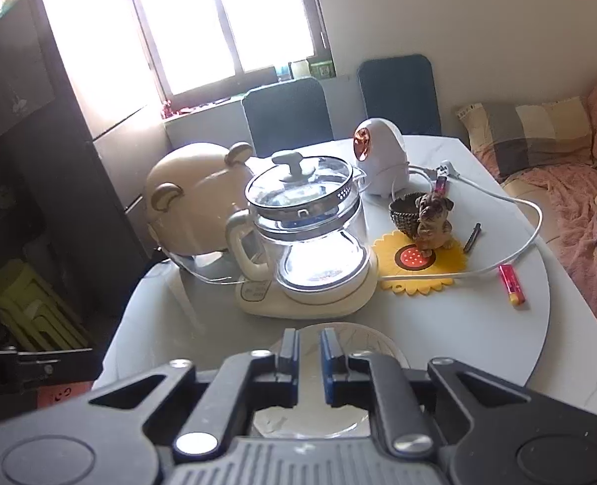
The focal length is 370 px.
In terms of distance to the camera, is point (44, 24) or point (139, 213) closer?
point (44, 24)

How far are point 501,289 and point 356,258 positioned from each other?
235 millimetres

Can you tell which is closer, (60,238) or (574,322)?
(574,322)

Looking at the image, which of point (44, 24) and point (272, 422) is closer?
point (272, 422)

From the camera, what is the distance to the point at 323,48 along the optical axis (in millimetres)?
1609

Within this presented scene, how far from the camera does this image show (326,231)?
459mm

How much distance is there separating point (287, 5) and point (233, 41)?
1.060 feet

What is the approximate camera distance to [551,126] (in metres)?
1.387

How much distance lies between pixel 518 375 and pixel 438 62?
5.107 feet

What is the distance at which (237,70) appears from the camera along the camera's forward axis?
1.722 m

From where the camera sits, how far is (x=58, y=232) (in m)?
1.614

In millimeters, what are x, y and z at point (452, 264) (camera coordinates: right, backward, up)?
(255, -575, -36)

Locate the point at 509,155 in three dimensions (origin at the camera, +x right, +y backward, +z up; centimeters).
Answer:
(94.8, -144.2, 39.9)

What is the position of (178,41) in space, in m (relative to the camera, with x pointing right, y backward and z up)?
(-0.630, -1.652, 1.053)

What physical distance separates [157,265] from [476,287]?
66.5 cm

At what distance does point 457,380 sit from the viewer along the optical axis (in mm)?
78

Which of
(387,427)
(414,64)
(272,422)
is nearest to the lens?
(387,427)

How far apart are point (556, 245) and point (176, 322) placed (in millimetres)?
1199

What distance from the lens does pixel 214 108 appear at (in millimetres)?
1710

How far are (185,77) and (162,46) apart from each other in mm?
222

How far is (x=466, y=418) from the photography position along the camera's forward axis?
6.1 centimetres

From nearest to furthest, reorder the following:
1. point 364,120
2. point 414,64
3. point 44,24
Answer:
point 44,24, point 414,64, point 364,120

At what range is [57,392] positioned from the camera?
4.577 feet
